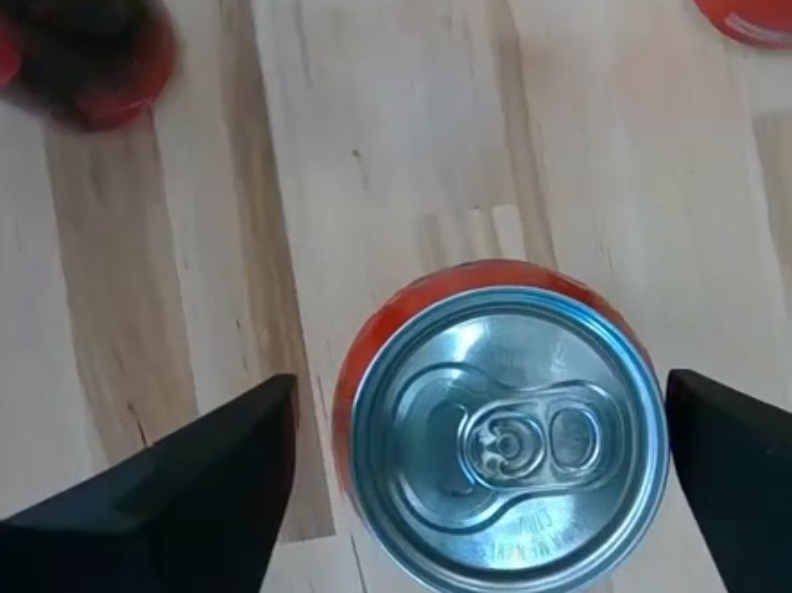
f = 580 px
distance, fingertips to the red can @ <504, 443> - 13 mm
